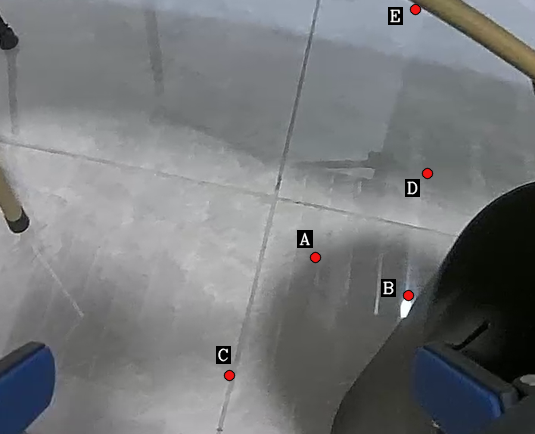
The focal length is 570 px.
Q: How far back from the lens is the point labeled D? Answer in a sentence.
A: That's 62.0 cm.
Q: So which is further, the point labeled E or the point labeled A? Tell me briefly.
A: The point labeled E.
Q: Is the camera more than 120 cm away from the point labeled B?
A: no
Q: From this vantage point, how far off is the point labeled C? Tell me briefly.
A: Around 49.2 cm.
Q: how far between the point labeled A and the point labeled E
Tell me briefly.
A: About 43.7 cm apart.
